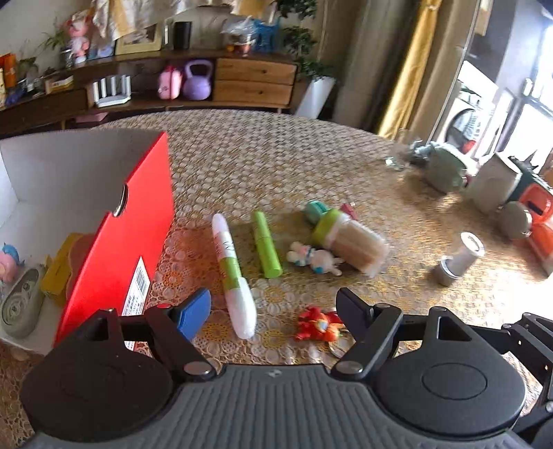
**Question:** Tell me how far into the scene the red box at (121, 242) sits, measured from the camera. Give it in centimetres. Answer in JSON.
**Answer:** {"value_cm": 15.1}

**Question:** Does the gap between the lens and the surface at (473, 142) exceed 70 centimeters? Answer in JSON.
**Answer:** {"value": true}

**Question:** How much more depth does the surface at (402, 289) have than the surface at (263, 347)? Give it in centimetres. Answer in JSON.
**Answer:** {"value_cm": 7.0}

**Question:** How far into the scene is the white pen at (233, 269), counting from the camera? Give it in centimetres. Answer in JSON.
**Answer:** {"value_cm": 23.1}

**Question:** In terms of depth, which comes first from the camera: the surface at (370, 297) or the surface at (140, 65)? Answer in JSON.
**Answer:** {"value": "surface at (370, 297)"}

**Question:** Compute the depth of the surface at (345, 117) in camera coordinates. Give it in centimetres. Answer in JSON.
**Answer:** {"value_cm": 173.7}

**Question:** From this vantage point, how far off is the surface at (406, 104)? Give it in centimetres. Answer in JSON.
**Answer:** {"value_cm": 142.5}

